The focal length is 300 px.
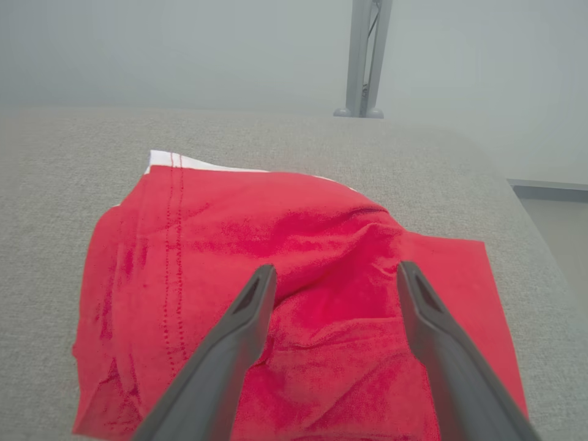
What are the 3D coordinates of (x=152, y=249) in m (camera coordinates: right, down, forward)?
(-0.061, 0.013, 0.139)

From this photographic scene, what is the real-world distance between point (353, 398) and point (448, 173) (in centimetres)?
25.9

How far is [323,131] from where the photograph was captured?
1.176ft

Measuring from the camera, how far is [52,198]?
10.78 inches

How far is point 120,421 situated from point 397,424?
0.114m

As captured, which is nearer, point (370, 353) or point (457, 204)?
point (370, 353)

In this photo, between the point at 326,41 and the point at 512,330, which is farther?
the point at 326,41

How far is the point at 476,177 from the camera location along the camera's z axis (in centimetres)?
30.0

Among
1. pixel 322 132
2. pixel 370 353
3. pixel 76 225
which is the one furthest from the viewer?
pixel 322 132

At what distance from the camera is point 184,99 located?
70.5cm

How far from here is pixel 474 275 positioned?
0.195 m

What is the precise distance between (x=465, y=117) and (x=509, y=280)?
563 mm

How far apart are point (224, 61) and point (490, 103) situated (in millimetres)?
559

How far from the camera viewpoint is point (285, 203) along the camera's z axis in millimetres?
155

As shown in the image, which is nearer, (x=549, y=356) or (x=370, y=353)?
(x=370, y=353)

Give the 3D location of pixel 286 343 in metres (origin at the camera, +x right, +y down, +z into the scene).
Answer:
(-0.003, 0.051, 0.123)

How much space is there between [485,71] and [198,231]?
67.6 cm

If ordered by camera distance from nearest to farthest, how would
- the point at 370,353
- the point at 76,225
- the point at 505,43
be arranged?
the point at 370,353 → the point at 76,225 → the point at 505,43

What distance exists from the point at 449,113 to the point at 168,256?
689mm

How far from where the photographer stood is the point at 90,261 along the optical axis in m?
0.147

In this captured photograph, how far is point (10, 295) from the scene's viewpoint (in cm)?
20.7

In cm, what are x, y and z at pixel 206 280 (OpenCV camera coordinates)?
(-3.7, 2.6, 13.2)

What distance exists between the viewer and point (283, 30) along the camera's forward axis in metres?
0.587
